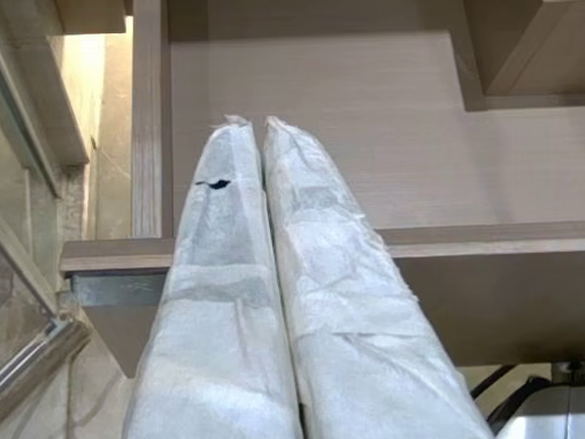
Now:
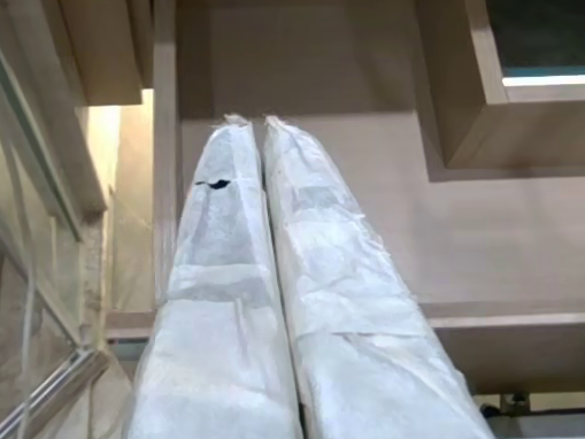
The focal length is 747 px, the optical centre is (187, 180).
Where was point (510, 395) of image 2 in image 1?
[565, 363]
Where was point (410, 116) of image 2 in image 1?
[441, 36]
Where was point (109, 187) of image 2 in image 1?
[91, 140]
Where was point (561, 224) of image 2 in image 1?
out of view
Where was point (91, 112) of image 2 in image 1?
[66, 41]
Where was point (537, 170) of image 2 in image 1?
out of view
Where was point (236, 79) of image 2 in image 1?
out of view
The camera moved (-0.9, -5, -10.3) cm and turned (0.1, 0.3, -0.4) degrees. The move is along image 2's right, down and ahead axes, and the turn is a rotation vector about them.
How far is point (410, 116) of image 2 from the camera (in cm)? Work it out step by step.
In image 1: (441, 36)
Lens distortion: small
Without the rotation = (441, 36) rotated by (-0.1, -0.3, 0.4) degrees = (438, 39)
Shift in y = 39 - 116 = -77 px
Pixels from centre = 39 - 180 = -141 px
Depth = (focal length · move down - pixels from centre · move ahead) / shift = (747 · (-5) - (-141) · (-10.3)) / (-77) = (-3735 - 1452.3) / (-77) = -5187.3 / (-77) = 67.4 cm
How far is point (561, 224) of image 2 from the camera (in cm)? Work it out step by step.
In image 1: out of view, so can't triangulate
Depth ≈ 62.7 cm
